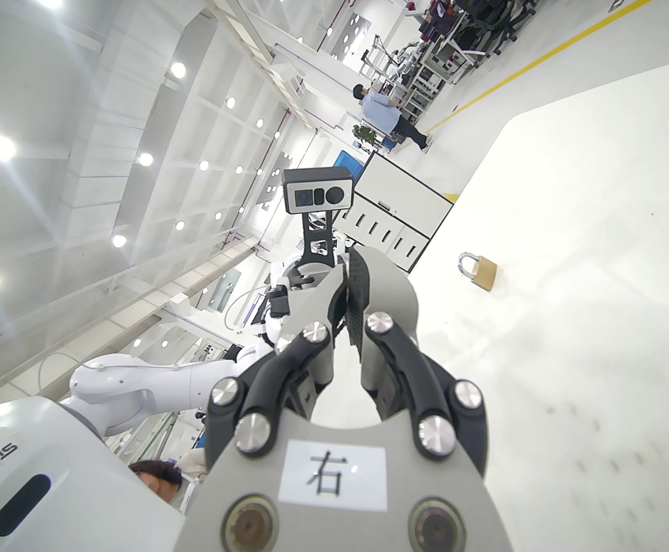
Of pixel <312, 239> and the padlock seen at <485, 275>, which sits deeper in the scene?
the padlock seen at <485, 275>

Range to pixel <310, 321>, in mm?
94 mm

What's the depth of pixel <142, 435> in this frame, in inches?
167.2 in

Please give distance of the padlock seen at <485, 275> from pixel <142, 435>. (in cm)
627.7 cm

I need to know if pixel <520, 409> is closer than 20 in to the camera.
yes

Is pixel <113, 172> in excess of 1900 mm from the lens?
yes

